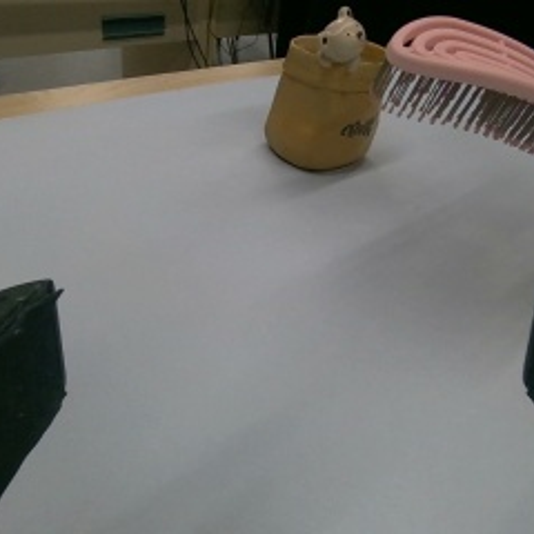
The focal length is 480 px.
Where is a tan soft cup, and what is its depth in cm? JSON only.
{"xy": [323, 119], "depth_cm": 32.9}
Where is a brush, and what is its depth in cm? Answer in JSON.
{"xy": [463, 78], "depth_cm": 20.1}
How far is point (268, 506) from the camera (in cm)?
16.3
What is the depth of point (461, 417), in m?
0.202
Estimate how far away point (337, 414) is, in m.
0.195
